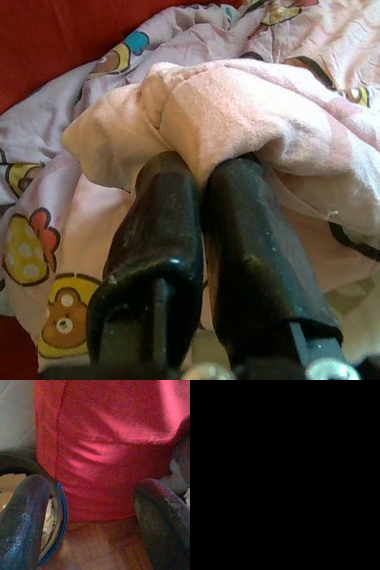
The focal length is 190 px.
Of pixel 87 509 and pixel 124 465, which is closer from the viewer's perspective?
pixel 124 465

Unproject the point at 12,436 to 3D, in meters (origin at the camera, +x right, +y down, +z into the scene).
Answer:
(-0.201, -0.093, 0.436)

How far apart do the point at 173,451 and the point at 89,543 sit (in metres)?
0.425

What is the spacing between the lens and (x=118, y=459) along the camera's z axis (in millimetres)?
390

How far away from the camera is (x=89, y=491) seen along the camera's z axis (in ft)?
1.597

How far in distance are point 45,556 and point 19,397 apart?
14.44 inches

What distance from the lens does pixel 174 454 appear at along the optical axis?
0.446 m

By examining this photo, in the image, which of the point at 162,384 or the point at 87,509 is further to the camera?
the point at 87,509

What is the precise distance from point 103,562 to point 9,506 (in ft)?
2.159

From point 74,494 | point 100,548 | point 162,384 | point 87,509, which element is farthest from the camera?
point 100,548

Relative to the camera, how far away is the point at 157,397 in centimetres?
21.5

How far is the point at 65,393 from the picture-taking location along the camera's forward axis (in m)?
0.208

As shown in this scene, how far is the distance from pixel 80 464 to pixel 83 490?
0.121 metres

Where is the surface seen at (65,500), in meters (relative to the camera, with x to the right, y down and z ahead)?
(-0.074, 0.063, 0.459)

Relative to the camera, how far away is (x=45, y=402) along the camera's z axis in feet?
0.785

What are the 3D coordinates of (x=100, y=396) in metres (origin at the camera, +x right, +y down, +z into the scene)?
(0.005, -0.086, 0.206)

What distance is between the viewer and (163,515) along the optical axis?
74 mm

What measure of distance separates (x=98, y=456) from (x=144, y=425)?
0.109 metres

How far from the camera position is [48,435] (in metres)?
0.304

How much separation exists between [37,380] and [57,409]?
0.041m

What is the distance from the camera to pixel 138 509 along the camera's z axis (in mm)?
100

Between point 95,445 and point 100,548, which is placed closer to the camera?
point 95,445

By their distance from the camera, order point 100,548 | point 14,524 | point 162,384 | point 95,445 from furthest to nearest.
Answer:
point 100,548
point 95,445
point 162,384
point 14,524
